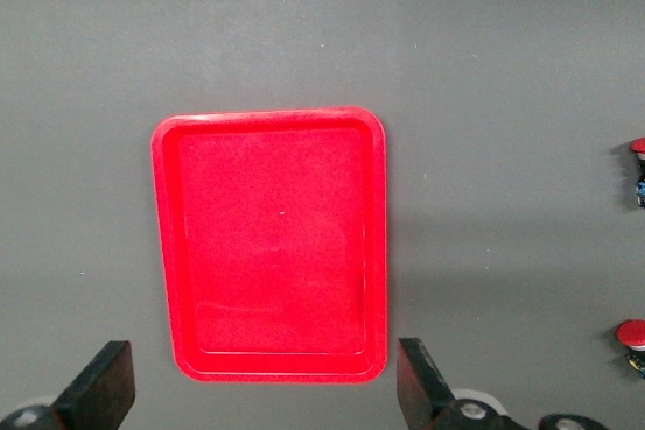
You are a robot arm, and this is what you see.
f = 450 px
Q: Horizontally in the photo, is the path from the red tray @ (272,196) to the red-capped button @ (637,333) to the right or to the left?
A: right
Q: With the gripper fingers opening to 16 in, is the red tray @ (272,196) narrow enough to fit between them? Write 1 for yes and 0 for no.
A: 1
Q: To reach the red-capped button, which vertical direction in the picture must the red tray @ (272,196) travel?
A: down
